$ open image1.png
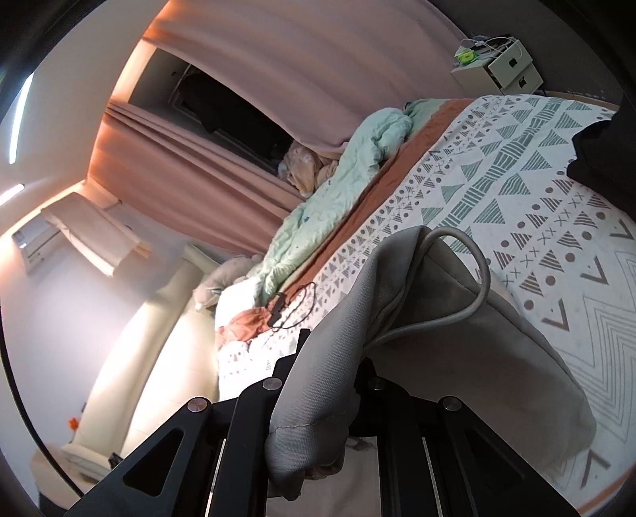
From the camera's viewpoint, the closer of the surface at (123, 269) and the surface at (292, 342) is the surface at (292, 342).
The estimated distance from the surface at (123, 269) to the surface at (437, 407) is 2.00m.
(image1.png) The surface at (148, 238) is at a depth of 1.69m.
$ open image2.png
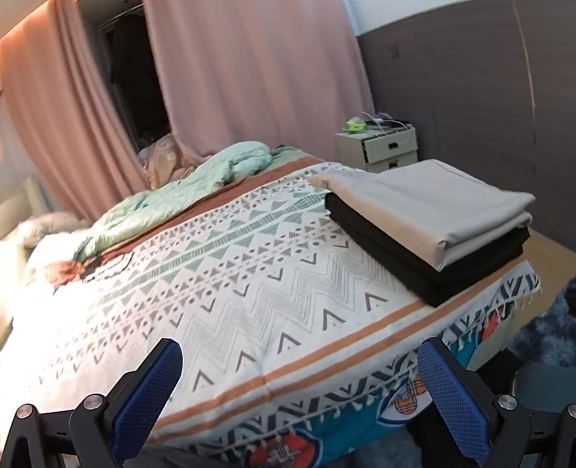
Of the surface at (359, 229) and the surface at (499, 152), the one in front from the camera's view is the surface at (359, 229).
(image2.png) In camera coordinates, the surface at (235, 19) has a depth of 1.57m.
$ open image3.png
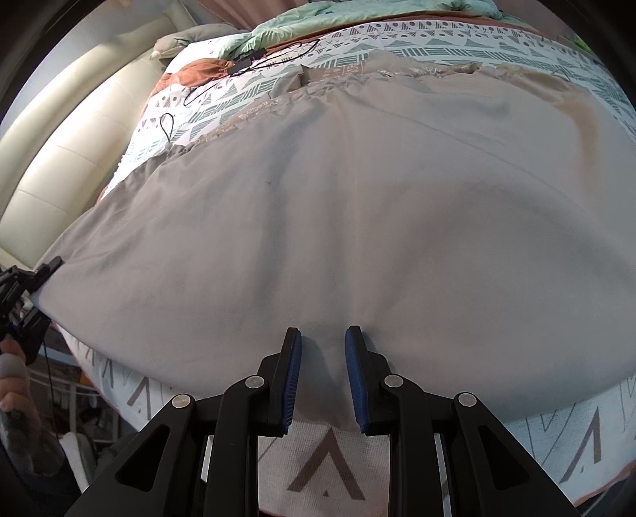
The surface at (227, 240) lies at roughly 0.17m from the camera.
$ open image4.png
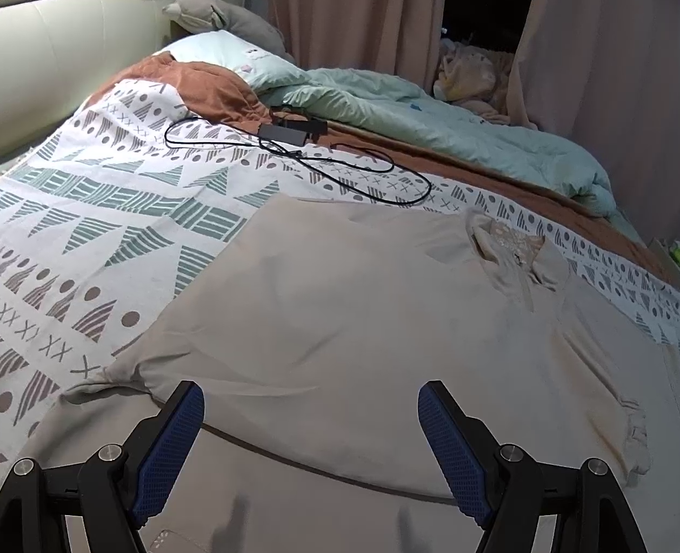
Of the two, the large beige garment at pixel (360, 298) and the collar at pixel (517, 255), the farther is the collar.
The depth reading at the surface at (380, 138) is 0.71m.
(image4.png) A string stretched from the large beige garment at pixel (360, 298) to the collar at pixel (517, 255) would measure 0.28m.
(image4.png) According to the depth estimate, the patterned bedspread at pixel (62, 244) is 0.27m from the camera.
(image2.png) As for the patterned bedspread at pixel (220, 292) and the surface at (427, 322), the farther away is the patterned bedspread at pixel (220, 292).
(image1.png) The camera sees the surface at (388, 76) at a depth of 1.10m.
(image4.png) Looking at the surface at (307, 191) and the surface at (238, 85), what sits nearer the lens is the surface at (307, 191).
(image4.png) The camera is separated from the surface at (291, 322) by 0.25m.
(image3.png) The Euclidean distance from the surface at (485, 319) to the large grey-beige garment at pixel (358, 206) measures 0.10m.
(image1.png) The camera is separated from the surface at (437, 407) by 0.07m.
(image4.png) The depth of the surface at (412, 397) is 0.22m.
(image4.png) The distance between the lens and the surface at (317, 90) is 0.80m.
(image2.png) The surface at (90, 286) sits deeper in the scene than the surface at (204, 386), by 0.55m.
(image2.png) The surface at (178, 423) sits 0.38m from the camera.
